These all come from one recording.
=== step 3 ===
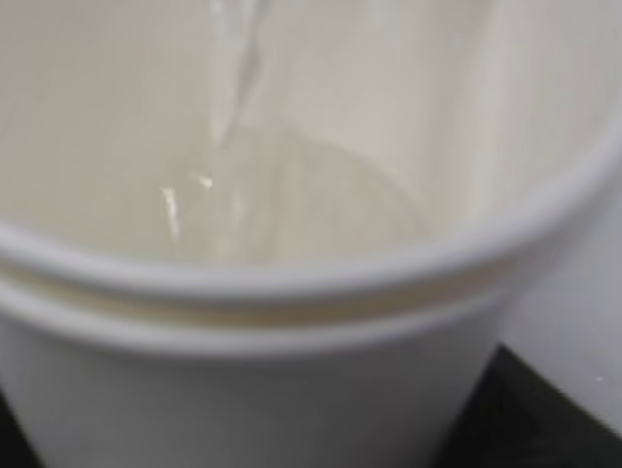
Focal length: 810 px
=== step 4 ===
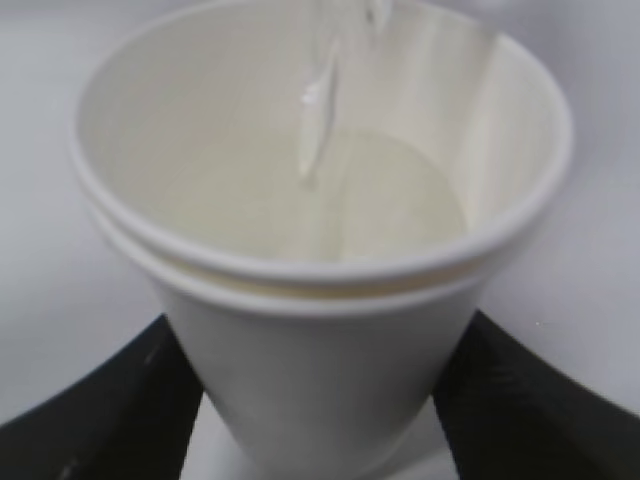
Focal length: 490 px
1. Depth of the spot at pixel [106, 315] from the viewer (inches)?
6.6
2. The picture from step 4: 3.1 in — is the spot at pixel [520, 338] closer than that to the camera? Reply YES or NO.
NO
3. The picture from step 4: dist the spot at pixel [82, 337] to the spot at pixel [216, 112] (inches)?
3.9
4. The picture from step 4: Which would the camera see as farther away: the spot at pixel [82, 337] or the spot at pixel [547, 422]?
spot at pixel [82, 337]
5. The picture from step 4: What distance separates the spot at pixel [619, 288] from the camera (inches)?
6.8
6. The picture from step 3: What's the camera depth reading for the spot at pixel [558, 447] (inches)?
3.4
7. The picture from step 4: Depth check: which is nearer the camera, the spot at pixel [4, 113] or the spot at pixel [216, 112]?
spot at pixel [216, 112]
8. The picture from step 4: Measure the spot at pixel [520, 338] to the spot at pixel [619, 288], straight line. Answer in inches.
1.7
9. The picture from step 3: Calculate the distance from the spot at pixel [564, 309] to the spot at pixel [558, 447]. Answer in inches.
3.9
